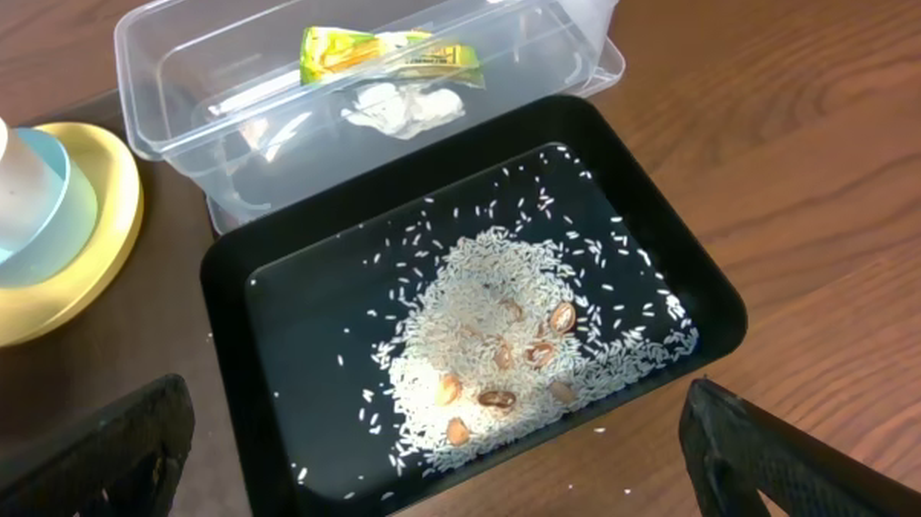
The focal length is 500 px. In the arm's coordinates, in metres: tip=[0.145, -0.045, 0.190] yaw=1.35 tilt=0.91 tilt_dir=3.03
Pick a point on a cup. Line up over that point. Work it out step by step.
Cup: pixel (3, 187)
Spot straight below the gripper: (479, 466)
Offset right in the picture ≈ -0.275 m
Offset up in the picture ≈ 0.146 m
Picture right, in the arm's axes = (cos(yaw), sin(yaw)) = (cos(1.35), sin(1.35)) = (0.219, 0.976)
Picture up, in the arm's axes = (-sin(yaw), cos(yaw)) = (-0.976, 0.219)
Move = offset right × picture right + offset up × picture up = -0.275 × (0.219, 0.976) + 0.146 × (-0.976, 0.219) = (-0.203, -0.236) m
New position = tip + move = (0.145, -0.045) + (-0.203, -0.236) = (-0.058, -0.281) m
Length of the move = √((-0.203)² + (-0.236)²) = 0.311 m
Already lined up (within 0.02 m)? 0.311 ≥ 0.02, so no
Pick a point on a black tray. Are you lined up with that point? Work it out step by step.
Black tray: pixel (292, 285)
Spot straight below the gripper: (479, 466)
Offset right in the picture ≈ -0.120 m
Offset up in the picture ≈ 0.109 m
Picture right, in the arm's axes = (cos(yaw), sin(yaw)) = (cos(1.35), sin(1.35)) = (0.219, 0.976)
Picture up, in the arm's axes = (-sin(yaw), cos(yaw)) = (-0.976, 0.219)
Move = offset right × picture right + offset up × picture up = -0.120 × (0.219, 0.976) + 0.109 × (-0.976, 0.219) = (-0.133, -0.093) m
New position = tip + move = (0.145, -0.045) + (-0.133, -0.093) = (0.012, -0.138) m
Length of the move = √((-0.133)² + (-0.093)²) = 0.162 m
Lined up (within 0.02 m)? 0.162 ≥ 0.02, so no
